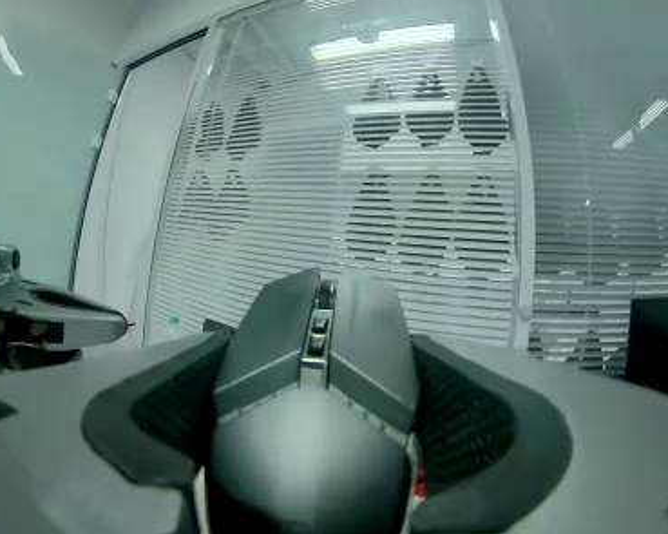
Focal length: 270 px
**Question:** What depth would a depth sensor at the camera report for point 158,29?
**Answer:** 41.5 in

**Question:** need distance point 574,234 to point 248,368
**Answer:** 29.7 in

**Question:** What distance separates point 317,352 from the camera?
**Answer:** 3.8 in

